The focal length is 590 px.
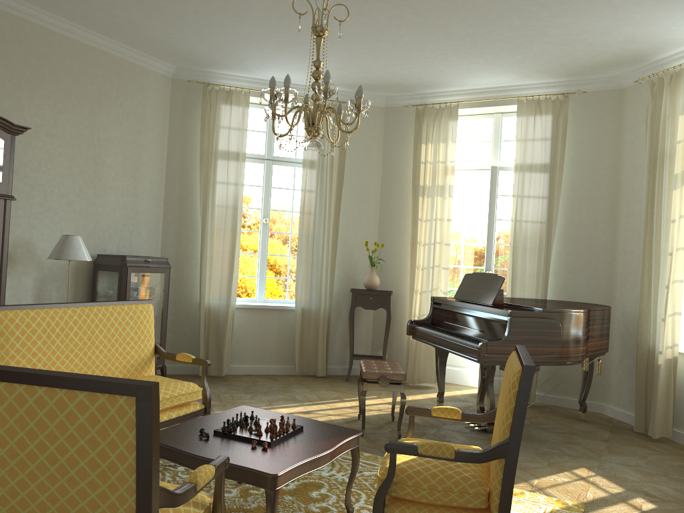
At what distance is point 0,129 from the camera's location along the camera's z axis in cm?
476

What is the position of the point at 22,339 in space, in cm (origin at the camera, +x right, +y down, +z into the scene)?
(-189, 49, 350)

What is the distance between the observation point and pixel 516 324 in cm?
465

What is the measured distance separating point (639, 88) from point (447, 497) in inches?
206

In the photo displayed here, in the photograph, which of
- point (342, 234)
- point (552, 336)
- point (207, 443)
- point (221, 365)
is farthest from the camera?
point (342, 234)

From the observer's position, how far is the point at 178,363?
704 cm

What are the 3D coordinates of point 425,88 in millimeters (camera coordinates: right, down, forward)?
(1004, -2029, 7154)

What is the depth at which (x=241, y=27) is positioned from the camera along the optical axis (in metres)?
5.56

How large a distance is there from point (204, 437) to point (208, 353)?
3.99 m

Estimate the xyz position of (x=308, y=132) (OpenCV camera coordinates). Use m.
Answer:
(-0.20, -0.75, 3.59)

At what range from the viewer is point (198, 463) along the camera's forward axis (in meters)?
2.87

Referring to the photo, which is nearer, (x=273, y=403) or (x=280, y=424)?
(x=280, y=424)

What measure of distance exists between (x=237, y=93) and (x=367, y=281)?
273 centimetres

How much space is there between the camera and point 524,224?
21.8 feet

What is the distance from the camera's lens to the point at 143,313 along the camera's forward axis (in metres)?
4.33

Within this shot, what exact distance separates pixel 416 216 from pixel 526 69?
2.09m

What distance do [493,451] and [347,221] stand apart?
17.4 ft

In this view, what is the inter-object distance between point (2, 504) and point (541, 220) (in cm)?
585

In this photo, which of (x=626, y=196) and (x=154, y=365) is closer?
(x=154, y=365)

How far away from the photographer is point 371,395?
6521 millimetres

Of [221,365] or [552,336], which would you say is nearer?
[552,336]

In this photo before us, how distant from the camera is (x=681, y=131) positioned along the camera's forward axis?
5313 mm

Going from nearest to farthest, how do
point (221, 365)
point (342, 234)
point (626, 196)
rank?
1. point (626, 196)
2. point (221, 365)
3. point (342, 234)
